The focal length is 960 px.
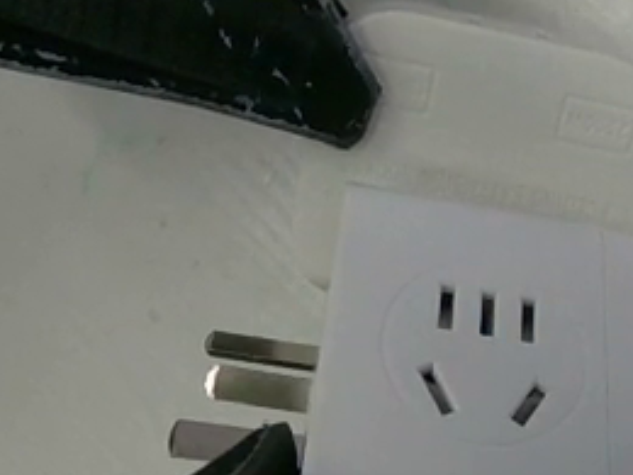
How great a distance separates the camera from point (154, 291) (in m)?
0.250

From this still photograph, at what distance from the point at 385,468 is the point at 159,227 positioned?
137mm

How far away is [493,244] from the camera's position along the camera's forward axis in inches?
5.82

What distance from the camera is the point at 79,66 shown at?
15.7cm

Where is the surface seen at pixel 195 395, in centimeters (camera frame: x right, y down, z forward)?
(-2.9, 3.9, 24.3)

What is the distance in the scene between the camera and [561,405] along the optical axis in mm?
132

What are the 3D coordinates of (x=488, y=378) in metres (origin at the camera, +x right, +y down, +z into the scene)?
(0.024, 0.020, 0.134)

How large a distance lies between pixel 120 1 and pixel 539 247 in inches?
2.89

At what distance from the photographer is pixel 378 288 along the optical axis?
0.141m

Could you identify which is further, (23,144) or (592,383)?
(23,144)

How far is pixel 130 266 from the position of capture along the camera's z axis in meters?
0.254

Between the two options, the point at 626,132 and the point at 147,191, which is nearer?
the point at 626,132

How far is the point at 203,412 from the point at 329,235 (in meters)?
0.087

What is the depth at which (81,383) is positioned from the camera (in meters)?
0.259

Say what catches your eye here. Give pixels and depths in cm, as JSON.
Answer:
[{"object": "smooth white plastic cube socket", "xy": [493, 378], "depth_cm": 13.4}]

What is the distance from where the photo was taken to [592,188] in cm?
17.2

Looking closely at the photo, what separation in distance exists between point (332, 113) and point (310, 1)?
0.018m

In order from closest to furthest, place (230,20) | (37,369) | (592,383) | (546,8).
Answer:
(592,383) → (230,20) → (546,8) → (37,369)
